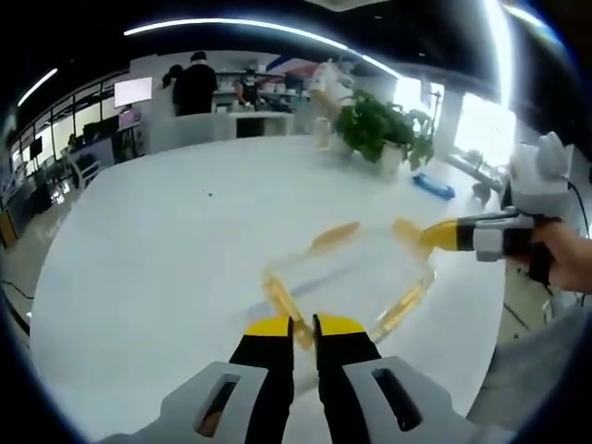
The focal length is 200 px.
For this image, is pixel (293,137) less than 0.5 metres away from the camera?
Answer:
no
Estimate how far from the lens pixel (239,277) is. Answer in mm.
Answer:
It's roughly 236 millimetres from the lens.
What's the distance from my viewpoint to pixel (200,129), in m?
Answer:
It's about 0.779 metres away.
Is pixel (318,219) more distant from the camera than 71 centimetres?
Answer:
no
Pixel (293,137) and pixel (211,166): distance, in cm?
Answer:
Just about 63.6 centimetres.
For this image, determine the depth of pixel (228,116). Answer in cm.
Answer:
Approximately 83.9 centimetres.
